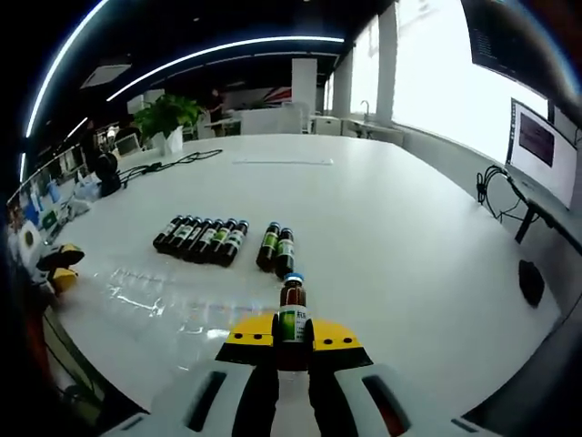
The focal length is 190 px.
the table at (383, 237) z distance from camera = 251 millimetres.
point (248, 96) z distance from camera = 4941 millimetres.
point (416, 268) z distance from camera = 199 millimetres.
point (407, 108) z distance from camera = 1556 millimetres.
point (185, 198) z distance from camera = 342 millimetres.
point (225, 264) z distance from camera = 203 millimetres.
